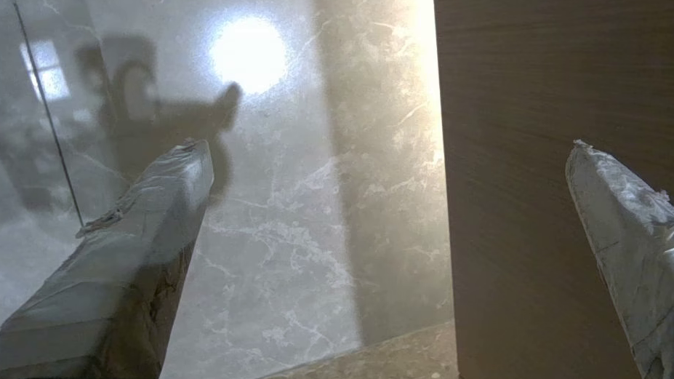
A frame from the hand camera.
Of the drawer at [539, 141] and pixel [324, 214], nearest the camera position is the drawer at [539, 141].
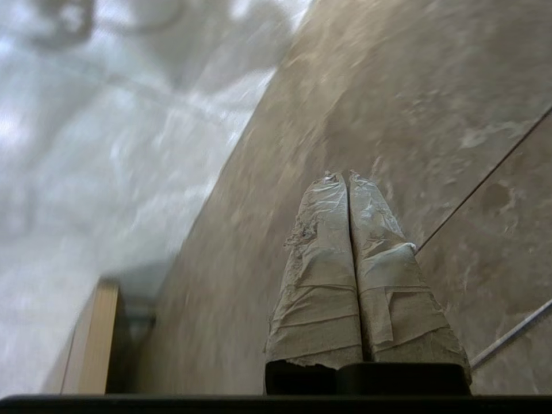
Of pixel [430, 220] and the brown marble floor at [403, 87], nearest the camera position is pixel [430, 220].
